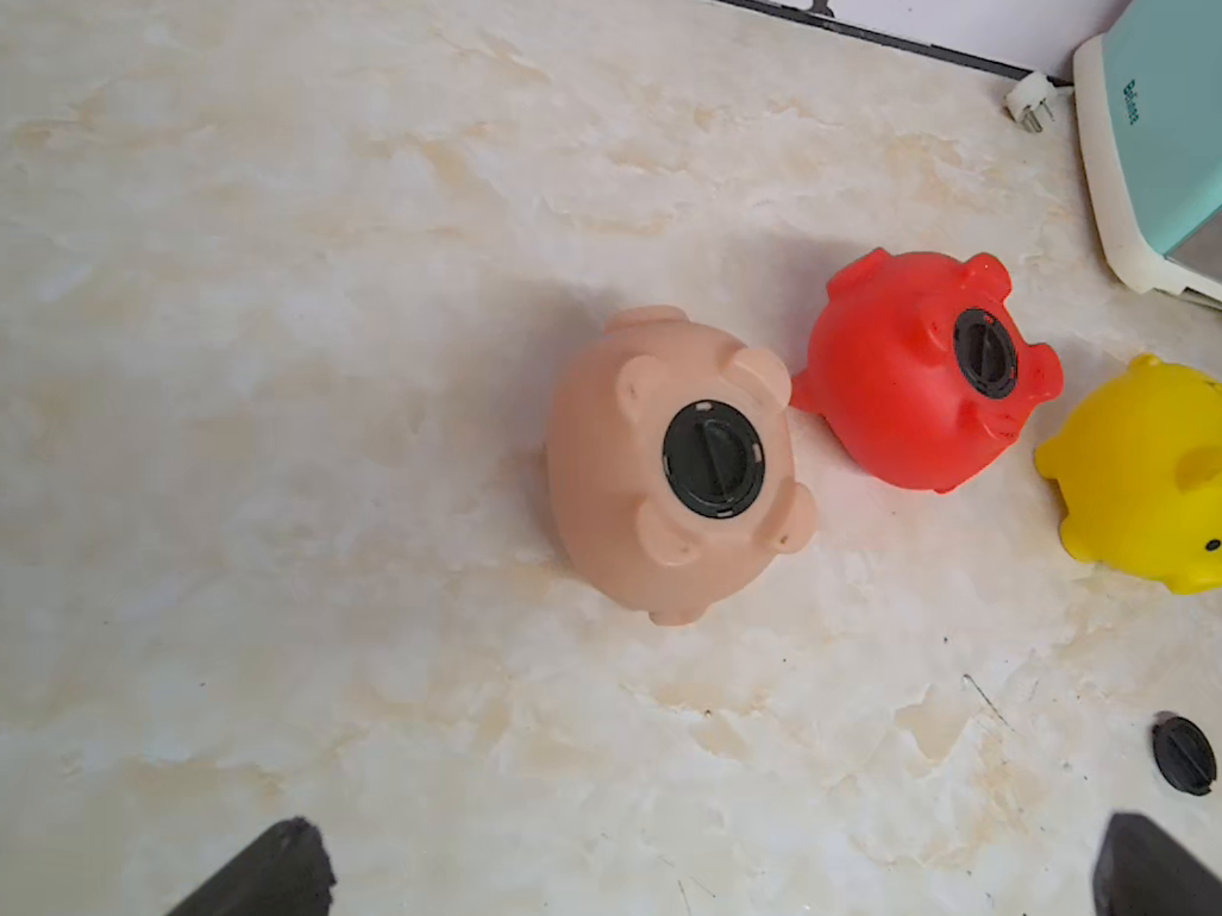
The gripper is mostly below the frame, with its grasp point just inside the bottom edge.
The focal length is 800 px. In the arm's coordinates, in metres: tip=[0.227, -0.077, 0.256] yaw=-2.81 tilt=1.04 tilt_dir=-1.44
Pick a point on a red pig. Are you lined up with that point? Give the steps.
Red pig: pixel (913, 374)
Going straight down, the gripper lands at: (492, 903)
Gap right in the picture ≈ 0.156 m
Gap up in the picture ≈ 0.198 m
Picture right, in the arm's axes = (cos(yaw), sin(yaw)) = (cos(-2.81), sin(-2.81)) = (-0.946, -0.326)
Picture up, in the arm's axes = (-sin(yaw), cos(yaw)) = (0.326, -0.946)
Move = gap right × picture right + gap up × picture up = 0.156 × (-0.946, -0.326) + 0.198 × (0.326, -0.946) = (-0.083, -0.238) m
New position = tip + move = (0.227, -0.077) + (-0.083, -0.238) = (0.144, -0.315) m
Length of the move = √((-0.083)² + (-0.238)²) = 0.252 m
Lined up (within 0.02 m)? 0.252 ≥ 0.02, so no
